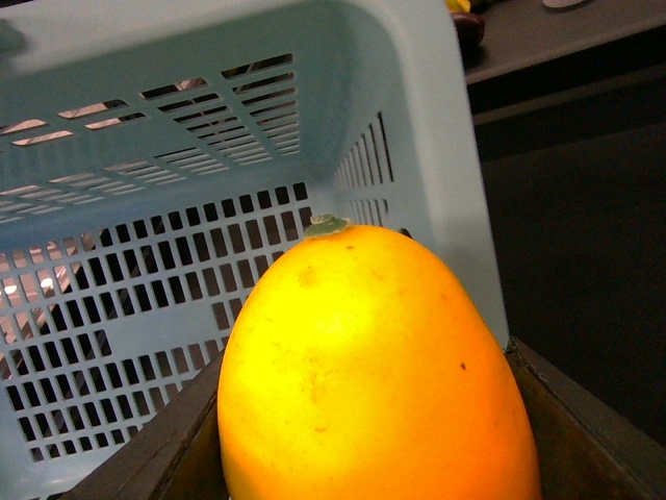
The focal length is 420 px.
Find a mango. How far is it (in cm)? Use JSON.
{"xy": [375, 376], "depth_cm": 6.4}
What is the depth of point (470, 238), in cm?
11.5
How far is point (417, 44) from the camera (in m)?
0.107
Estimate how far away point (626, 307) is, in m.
0.406
